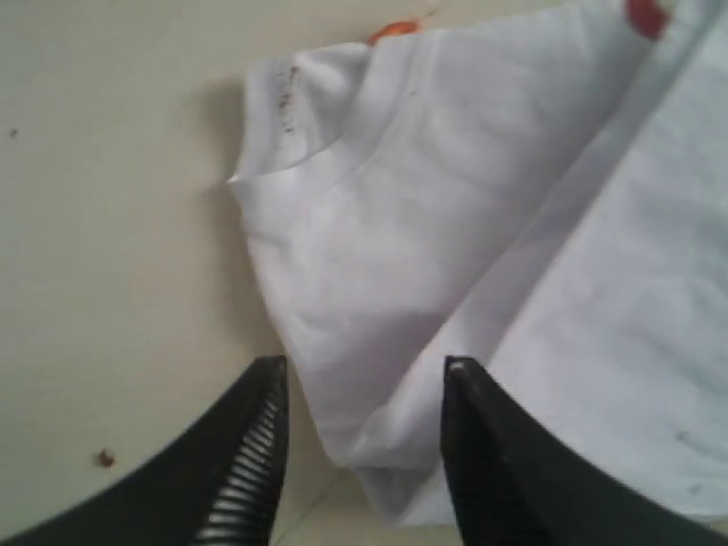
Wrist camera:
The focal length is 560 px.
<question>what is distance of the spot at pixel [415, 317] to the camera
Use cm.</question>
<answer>24.1</answer>
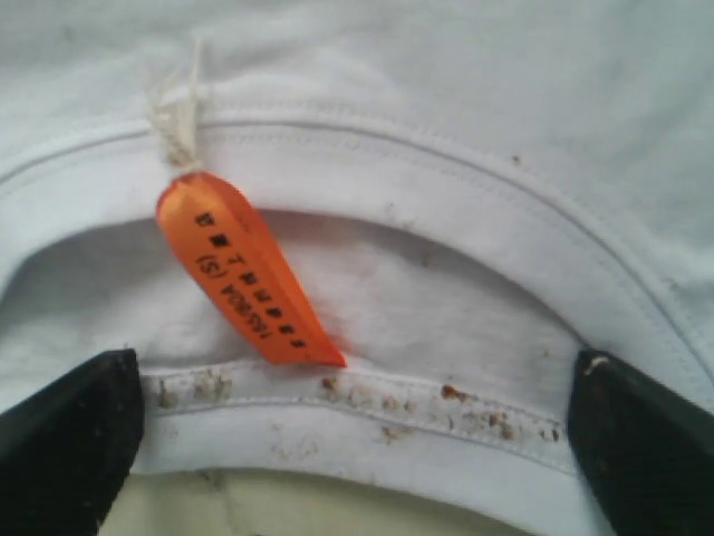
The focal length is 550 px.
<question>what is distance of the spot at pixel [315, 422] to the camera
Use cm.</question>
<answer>12.3</answer>
